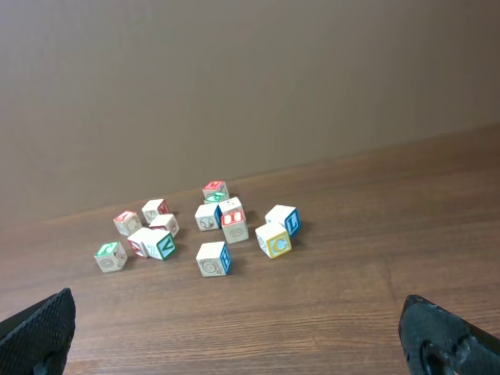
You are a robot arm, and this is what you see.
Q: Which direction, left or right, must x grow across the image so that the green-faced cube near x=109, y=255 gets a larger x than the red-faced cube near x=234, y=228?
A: left
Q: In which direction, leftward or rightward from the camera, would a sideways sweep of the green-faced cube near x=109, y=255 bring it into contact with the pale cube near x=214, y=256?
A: rightward
